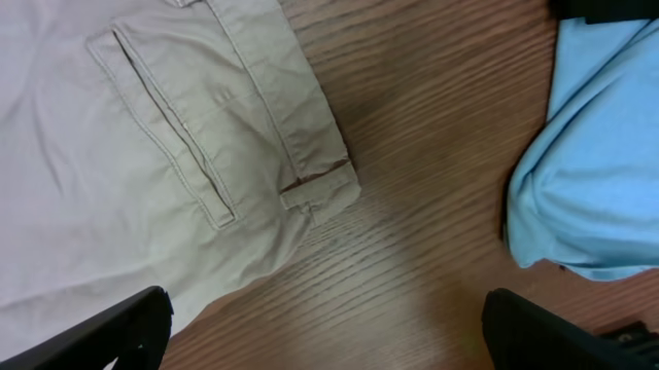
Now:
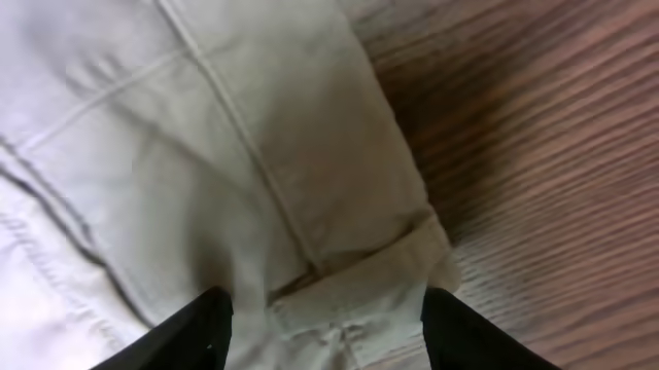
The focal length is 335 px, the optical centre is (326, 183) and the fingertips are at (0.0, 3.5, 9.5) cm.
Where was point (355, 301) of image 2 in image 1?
[315, 194]
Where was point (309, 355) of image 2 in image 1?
[295, 218]
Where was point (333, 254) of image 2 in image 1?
[307, 175]
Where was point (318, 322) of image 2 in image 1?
[300, 202]
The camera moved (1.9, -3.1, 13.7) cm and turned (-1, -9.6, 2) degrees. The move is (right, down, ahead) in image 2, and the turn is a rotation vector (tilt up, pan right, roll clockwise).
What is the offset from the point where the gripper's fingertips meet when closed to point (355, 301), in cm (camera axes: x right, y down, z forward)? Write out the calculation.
Match in image 1: (315, 194)
Lens distortion: small
Without the rotation = (315, 194) rotated by (1, 9.6, -2) degrees = (372, 188)
Disparity in y = 188 - 301 = -113 px
Pixels from centre = 188 - 183 = 5 px
Depth = (focal length · move down - pixels from centre · move ahead) / disparity = (335 · (-3.1) - 5 · 13.7) / (-113) = (-1038.5 - 68.5) / (-113) = -1107 / (-113) = 9.8 cm
Right of the camera = (x - centre x) · depth / focal length = (355 - 326) · 9.8 / 335 = 0.8 cm
Down from the camera = (y - centre y) · depth / focal length = (301 - 183) · 9.8 / 335 = 3.5 cm
Offset = (right, down, depth) - fingertips = (0.8, 3.5, 9.8) - (0.0, 3.5, 9.5) = (0.8, 0.0, 0.3) cm
Is that point where the fingertips would close? yes
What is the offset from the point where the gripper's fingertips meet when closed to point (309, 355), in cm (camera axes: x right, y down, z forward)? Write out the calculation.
Match in image 1: (295, 218)
Lens distortion: small
Without the rotation = (295, 218) rotated by (1, 9.6, -2) degrees = (352, 212)
Disparity in y = 212 - 355 = -143 px
Pixels from centre = 212 - 183 = 29 px
Depth = (focal length · move down - pixels from centre · move ahead) / disparity = (335 · (-3.1) - 29 · 13.7) / (-143) = (-1038.5 - 397.3) / (-143) = -1435.8 / (-143) = 10.0 cm
Right of the camera = (x - centre x) · depth / focal length = (309 - 326) · 10.0 / 335 = -0.5 cm
Down from the camera = (y - centre y) · depth / focal length = (355 - 183) · 10.0 / 335 = 5.1 cm
Offset = (right, down, depth) - fingertips = (-0.5, 5.1, 10.0) - (0.0, 3.5, 9.5) = (-0.5, 1.6, 0.5) cm
Is that point where the fingertips would close? no
